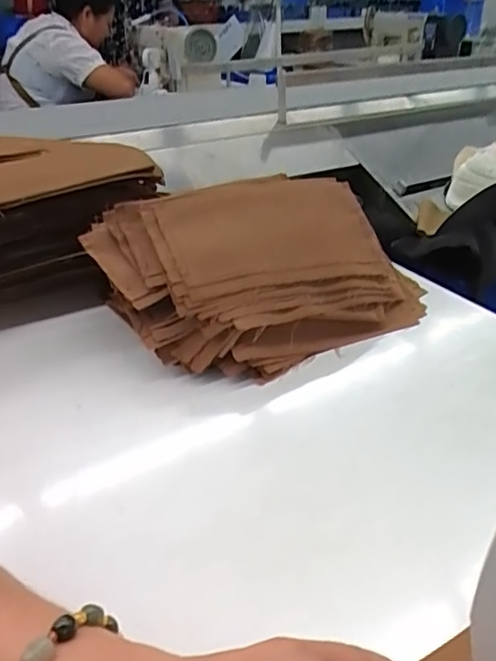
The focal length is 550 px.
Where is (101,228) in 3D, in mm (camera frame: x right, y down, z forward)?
(-137, -95, 517)

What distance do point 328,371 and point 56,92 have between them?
5.763 feet

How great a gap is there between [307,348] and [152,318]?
0.457 feet

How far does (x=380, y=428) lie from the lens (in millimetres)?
492

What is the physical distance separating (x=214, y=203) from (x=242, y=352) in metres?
0.156

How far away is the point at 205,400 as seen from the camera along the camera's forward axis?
45.1 cm

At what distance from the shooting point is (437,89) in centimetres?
130.6

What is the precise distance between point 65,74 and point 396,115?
1.075m

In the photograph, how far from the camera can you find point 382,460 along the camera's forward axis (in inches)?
19.50

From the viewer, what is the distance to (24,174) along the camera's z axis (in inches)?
20.22

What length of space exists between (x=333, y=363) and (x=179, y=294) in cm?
14.8

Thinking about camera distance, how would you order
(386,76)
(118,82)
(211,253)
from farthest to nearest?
(118,82), (386,76), (211,253)

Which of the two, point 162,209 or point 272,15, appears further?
point 272,15

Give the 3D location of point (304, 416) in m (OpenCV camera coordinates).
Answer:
(0.049, 0.074, 0.471)

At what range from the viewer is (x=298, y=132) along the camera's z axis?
1131 millimetres

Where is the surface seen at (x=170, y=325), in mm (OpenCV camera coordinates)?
(-65, -4, 461)

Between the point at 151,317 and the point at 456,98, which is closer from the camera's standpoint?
the point at 151,317

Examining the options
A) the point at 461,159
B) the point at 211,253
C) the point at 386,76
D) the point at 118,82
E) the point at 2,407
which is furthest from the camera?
the point at 118,82

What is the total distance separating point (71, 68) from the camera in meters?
1.692

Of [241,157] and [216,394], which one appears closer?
[216,394]

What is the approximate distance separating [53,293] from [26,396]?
17.4cm

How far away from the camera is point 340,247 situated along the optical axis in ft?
1.689

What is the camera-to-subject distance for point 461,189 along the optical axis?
1.006 metres
